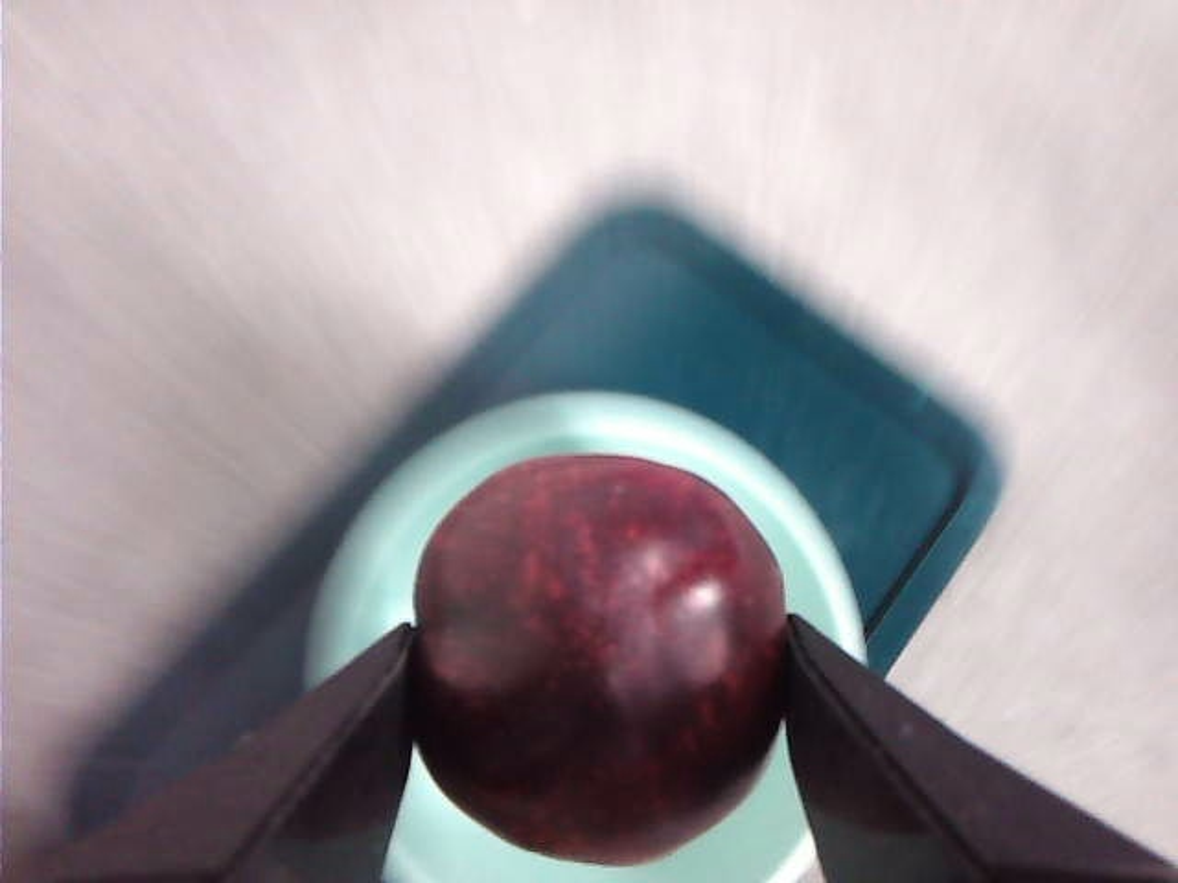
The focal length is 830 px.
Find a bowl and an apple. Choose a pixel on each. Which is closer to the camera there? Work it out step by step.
Bowl: pixel (702, 442), depth ≈ 20.9 cm
Apple: pixel (599, 598), depth ≈ 10.0 cm
Compare the depths: 10.0 < 20.9
Answer: apple
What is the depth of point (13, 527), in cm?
25.4
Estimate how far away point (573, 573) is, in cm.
10.1
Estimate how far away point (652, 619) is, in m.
0.099
